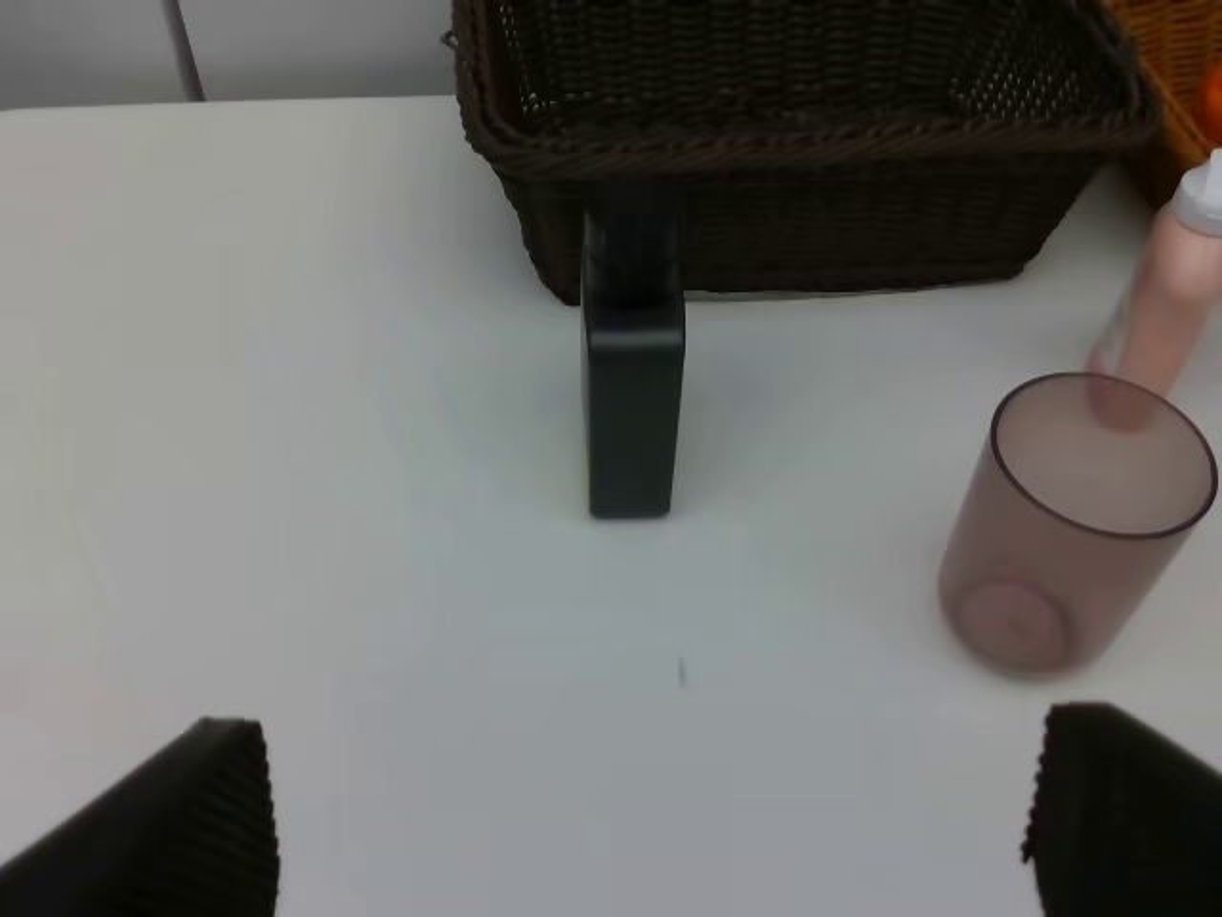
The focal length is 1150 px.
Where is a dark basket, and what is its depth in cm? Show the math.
Pixel: (850, 144)
Endpoints: (480, 151), (1119, 151)
Apparent size = 1119 - 480 = 639 px
Physical size ~ 26.3 cm
Depth = focal length * physical size / apparent size = 1150 * 26.3 / 639 = 47.3 cm
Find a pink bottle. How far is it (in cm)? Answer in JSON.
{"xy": [1148, 342], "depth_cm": 46.6}
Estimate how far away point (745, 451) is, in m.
0.491
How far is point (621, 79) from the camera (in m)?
0.614
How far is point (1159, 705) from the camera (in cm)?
42.1
